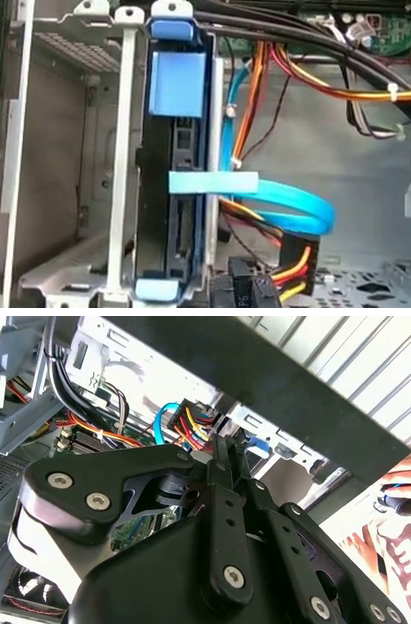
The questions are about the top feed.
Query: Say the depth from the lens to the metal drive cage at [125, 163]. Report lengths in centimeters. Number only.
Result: 19.9
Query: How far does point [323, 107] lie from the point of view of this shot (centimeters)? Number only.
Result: 34.8
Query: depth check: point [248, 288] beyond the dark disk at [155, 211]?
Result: Nope
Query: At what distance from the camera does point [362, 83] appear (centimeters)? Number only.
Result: 28.7
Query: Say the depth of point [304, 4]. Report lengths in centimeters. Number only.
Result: 32.2
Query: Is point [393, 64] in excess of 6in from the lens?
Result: Yep
